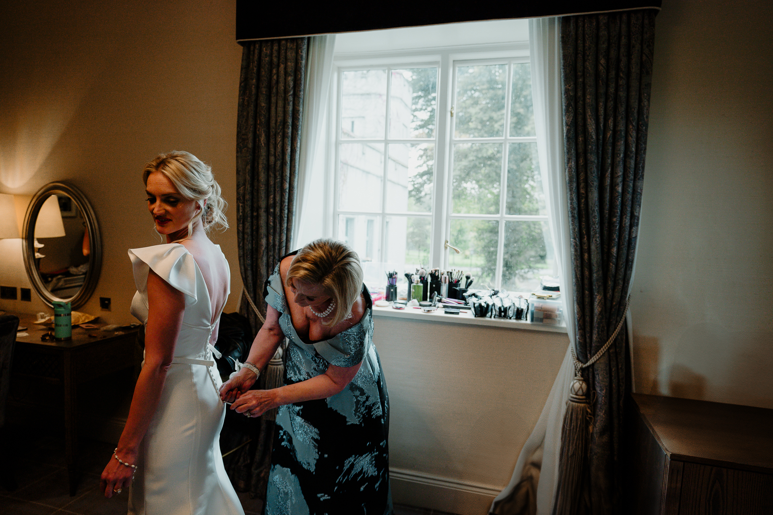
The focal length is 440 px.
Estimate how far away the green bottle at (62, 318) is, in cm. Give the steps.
Edges: (61, 301), (62, 340)
Actual size ≈ 22.0 cm
Apparent size = √((62 - 61)² + (340 - 301)²) = 39 px
Depth = focal length × actual size / apparent size = 440 × 22.0 / 39 = 248.2 cm
